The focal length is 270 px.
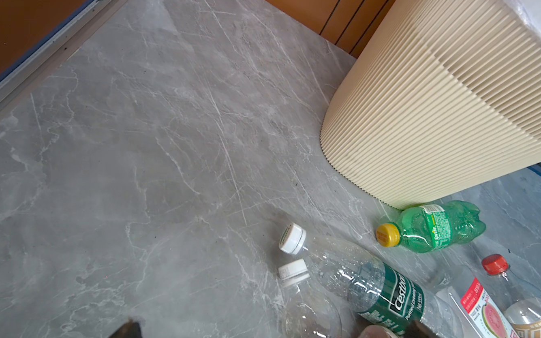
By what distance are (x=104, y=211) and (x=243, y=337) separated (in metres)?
0.188

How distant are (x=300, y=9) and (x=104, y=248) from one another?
0.510m

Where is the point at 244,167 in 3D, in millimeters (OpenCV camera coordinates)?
(-35, -1, 363)

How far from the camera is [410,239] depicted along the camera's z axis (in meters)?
0.373

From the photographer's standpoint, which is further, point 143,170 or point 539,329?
point 539,329

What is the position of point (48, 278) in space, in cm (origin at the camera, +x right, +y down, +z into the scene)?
(-19.8, 9.2, 24.2)

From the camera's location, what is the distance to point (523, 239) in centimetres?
51.9

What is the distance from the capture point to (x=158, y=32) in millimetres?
410

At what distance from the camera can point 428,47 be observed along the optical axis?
0.260 meters

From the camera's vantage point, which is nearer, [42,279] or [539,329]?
[42,279]

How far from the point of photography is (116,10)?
0.400 m

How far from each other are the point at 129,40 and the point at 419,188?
1.456 feet

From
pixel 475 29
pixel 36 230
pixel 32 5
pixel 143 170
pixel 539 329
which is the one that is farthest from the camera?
pixel 539 329

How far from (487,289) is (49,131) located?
0.639 m

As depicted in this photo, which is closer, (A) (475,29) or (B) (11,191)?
(A) (475,29)

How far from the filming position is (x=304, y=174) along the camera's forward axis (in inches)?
15.52

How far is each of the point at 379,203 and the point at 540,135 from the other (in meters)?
0.204

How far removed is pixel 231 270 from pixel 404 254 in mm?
262

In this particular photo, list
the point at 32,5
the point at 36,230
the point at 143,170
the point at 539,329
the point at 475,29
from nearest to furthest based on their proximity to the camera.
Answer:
1. the point at 475,29
2. the point at 36,230
3. the point at 143,170
4. the point at 32,5
5. the point at 539,329

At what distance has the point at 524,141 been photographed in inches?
10.59

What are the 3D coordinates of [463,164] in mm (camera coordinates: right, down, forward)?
(226, -5, 318)

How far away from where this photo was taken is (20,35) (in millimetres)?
344

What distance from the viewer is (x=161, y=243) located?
0.287m
